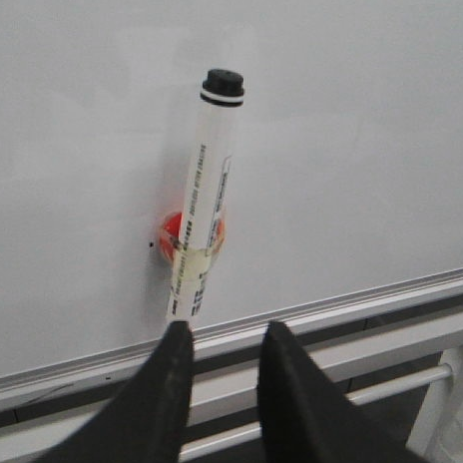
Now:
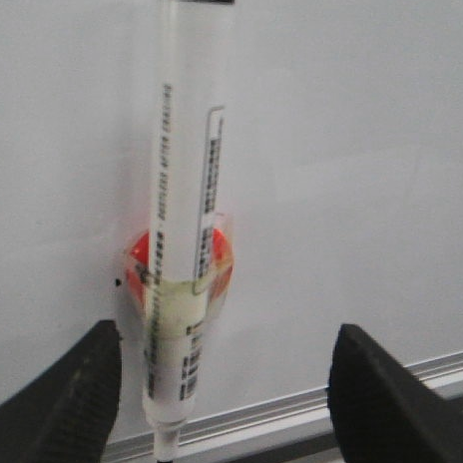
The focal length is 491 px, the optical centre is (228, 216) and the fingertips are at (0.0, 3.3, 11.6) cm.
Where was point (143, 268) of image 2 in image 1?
[175, 240]
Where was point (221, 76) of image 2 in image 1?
[231, 139]
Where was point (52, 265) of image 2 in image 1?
[115, 235]
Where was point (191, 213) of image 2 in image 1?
[208, 212]
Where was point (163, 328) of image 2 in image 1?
[186, 275]
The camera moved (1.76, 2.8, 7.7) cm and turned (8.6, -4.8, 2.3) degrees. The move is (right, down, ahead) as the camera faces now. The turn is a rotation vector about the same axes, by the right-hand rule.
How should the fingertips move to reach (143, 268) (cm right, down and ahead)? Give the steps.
Same point in image 1: (175, 240)
Lens distortion: small
Without the rotation = (175, 240) rotated by (-8.6, 4.8, -2.3) degrees = (218, 316)
Parallax in x = 218 − 143 = 75 px
Pixels from centre = 218 − 228 = -10 px
Depth = (focal length × move right − pixels from centre × move ahead) ÷ parallax = (491 × 1.76 − (-10) × 7.7) ÷ 75 = (864.16 − (-77)) ÷ 75 = 941.16 ÷ 75 = 12.5 cm
Right of the camera = (x − centre x) × depth ÷ focal length = (143 − 228) × 12.5 ÷ 491 = -2.2 cm
Down from the camera = (y − centre y) × depth ÷ focal length = (268 − 216) × 12.5 ÷ 491 = 1.3 cm
Offset = (right, down, depth) − fingertips = (-2.2, 1.3, 12.5) − (0.0, 3.3, 11.6) = (-2.2, -2.0, 0.9) cm
If I closed now, would that point be between the fingertips? no
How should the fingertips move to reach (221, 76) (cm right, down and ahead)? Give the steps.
Same point in image 1: (231, 139)
Lens distortion: small
Without the rotation = (231, 139) rotated by (-8.6, 4.8, -2.3) degrees = (270, 212)
Parallax in y = 212 − 76 = 136 px
Pixels from centre = 212 − 216 = -4 px
Depth = (focal length × move down − pixels from centre × move ahead) ÷ parallax = (491 × 2.8 − (-4) × 7.7) ÷ 136 = (1374.8 − (-30.8)) ÷ 136 = 1405.6 ÷ 136 = 10.3 cm
Right of the camera = (x − centre x) × depth ÷ focal length = (221 − 228) × 10.3 ÷ 491 = -0.1 cm
Down from the camera = (y − centre y) × depth ÷ focal length = (76 − 216) × 10.3 ÷ 491 = -2.9 cm
Offset = (right, down, depth) − fingertips = (-0.1, -2.9, 10.3) − (0.0, 3.3, 11.6) = (-0.1, -6.2, -1.3) cm
If I closed now, would that point be between the fingertips? no
